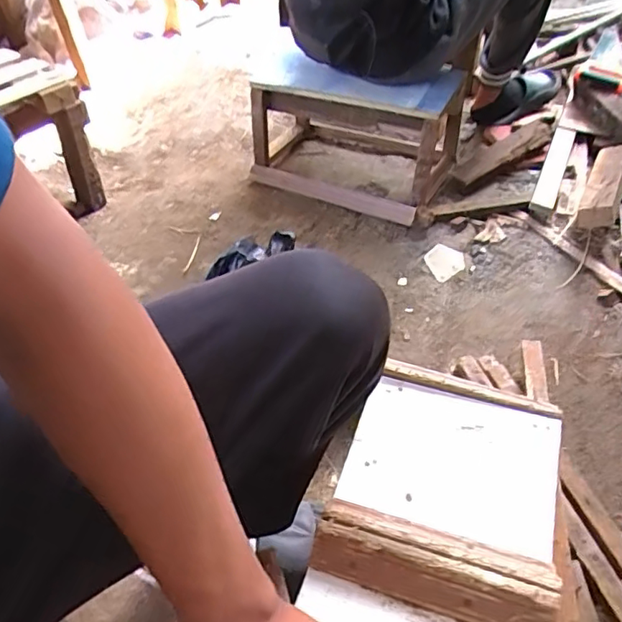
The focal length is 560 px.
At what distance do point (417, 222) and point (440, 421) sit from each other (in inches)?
31.04

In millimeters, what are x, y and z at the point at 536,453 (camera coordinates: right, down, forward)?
(202, 128, 505)

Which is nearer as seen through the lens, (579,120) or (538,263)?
(538,263)

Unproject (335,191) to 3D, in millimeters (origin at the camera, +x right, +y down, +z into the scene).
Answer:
(57, -281, 1326)

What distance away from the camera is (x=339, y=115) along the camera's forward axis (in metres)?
1.241

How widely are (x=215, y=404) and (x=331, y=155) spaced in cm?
119.4

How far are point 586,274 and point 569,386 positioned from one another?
0.293 metres

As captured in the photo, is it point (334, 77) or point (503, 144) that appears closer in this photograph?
point (334, 77)

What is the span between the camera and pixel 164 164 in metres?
1.523

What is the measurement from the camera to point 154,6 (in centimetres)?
196.6

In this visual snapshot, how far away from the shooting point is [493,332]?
1.008 metres

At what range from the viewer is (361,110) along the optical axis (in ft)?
3.854

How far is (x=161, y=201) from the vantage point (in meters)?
1.381

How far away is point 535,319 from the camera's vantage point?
104.0cm

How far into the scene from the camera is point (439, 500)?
0.479 meters

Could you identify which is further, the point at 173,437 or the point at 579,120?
the point at 579,120

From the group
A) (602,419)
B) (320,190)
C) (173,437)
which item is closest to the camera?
(173,437)

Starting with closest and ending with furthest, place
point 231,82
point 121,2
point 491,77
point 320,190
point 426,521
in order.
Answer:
point 426,521, point 320,190, point 491,77, point 231,82, point 121,2

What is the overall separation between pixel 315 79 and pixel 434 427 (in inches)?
40.22

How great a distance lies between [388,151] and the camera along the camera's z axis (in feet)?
4.761

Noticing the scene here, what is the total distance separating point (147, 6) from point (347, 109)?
1.196 meters

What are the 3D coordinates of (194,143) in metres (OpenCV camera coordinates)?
(-0.323, -0.464, 1.560)

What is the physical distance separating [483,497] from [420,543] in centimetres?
8.4
